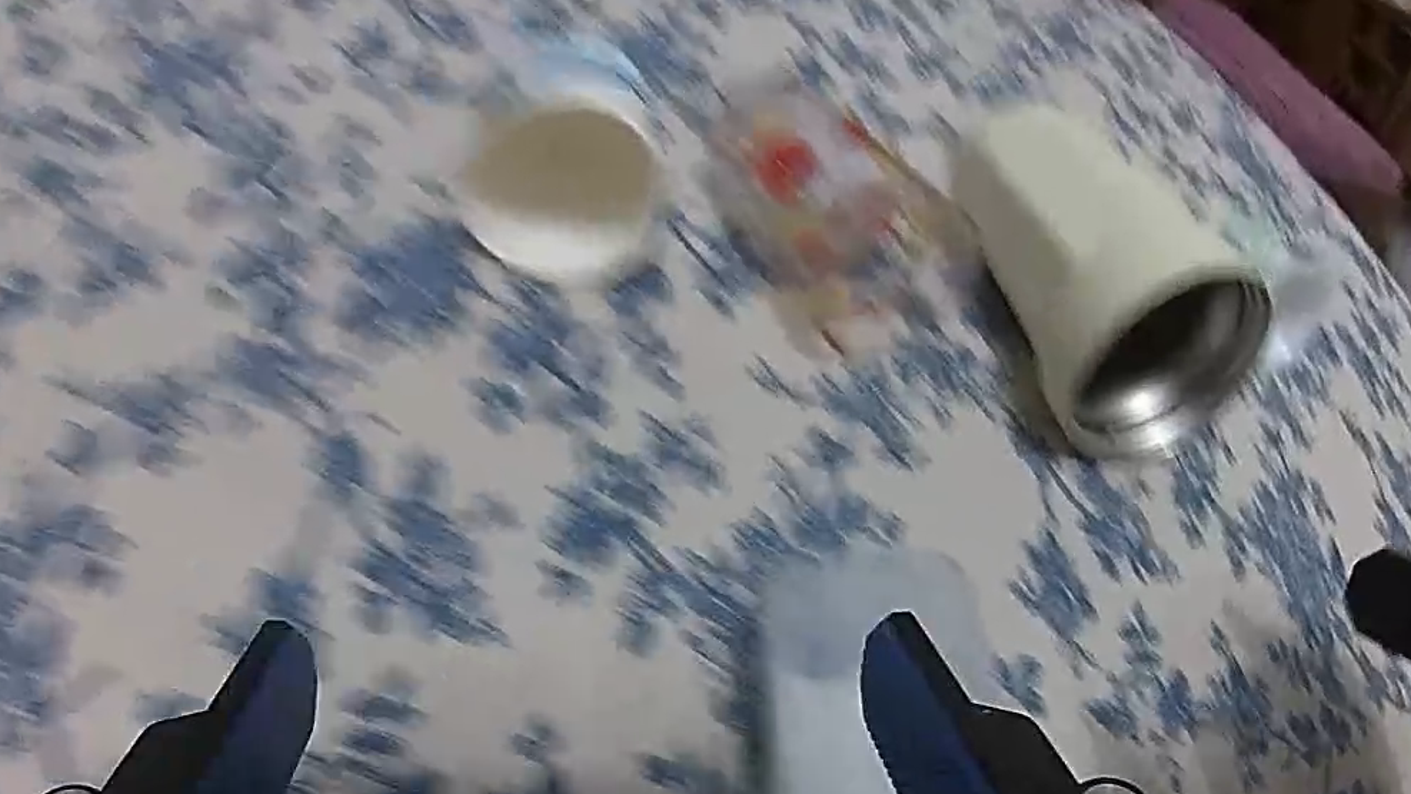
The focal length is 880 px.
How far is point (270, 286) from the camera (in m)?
0.29
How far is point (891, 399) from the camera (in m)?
0.29
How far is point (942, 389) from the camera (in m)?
0.30
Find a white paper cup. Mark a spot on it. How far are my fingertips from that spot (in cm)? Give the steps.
Where the fingertips would meet: pixel (591, 629), depth ≈ 13.1 cm
White paper cup: pixel (565, 179), depth ≈ 29.4 cm
Ahead = object depth - fingertip depth = 29.4 - 13.1 = 16.3 cm
Right of the fingertips ≈ -0.9 cm
Down from the fingertips ≈ -11.0 cm
Distance = √(ahead² + right² + down²) = √(16.3² + (-0.9)² + (-11.0)²) = 19.7 cm
